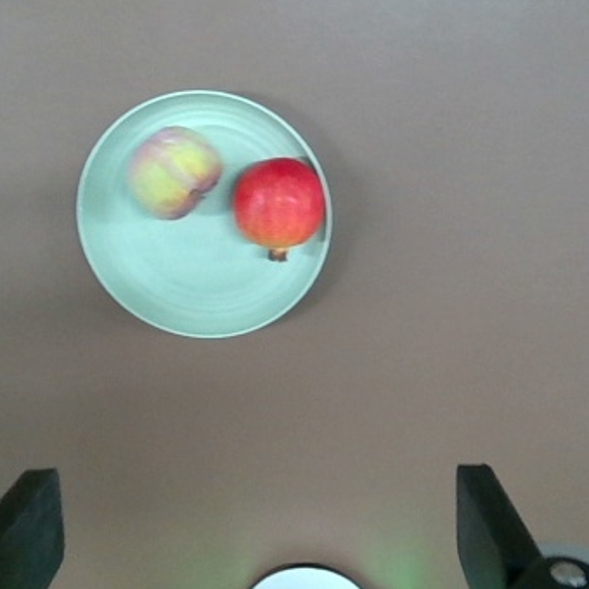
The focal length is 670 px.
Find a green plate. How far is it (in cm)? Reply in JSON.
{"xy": [186, 274], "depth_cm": 62.7}
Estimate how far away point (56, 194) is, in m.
0.618
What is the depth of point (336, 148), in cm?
59.9
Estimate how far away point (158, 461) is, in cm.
68.4
